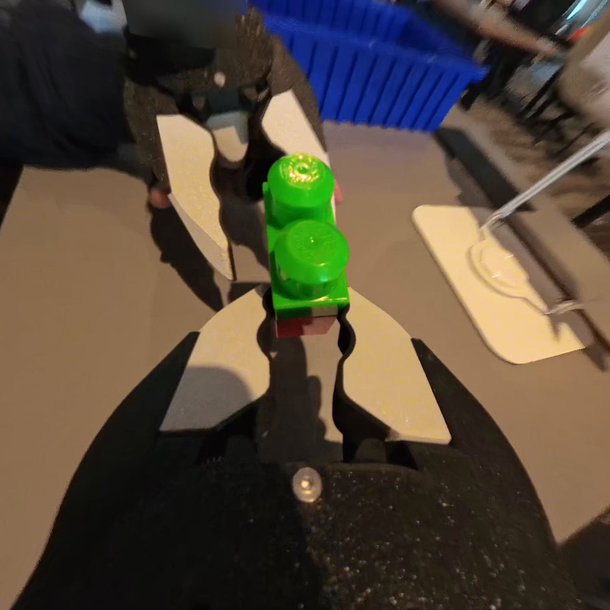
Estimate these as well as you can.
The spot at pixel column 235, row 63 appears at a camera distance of 14cm.
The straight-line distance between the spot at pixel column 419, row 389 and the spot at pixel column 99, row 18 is 67cm.
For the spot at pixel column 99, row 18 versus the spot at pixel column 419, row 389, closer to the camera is the spot at pixel column 419, row 389.
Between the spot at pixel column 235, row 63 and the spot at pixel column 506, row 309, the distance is 34cm.
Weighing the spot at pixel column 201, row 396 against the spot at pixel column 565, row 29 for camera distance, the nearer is the spot at pixel column 201, row 396.
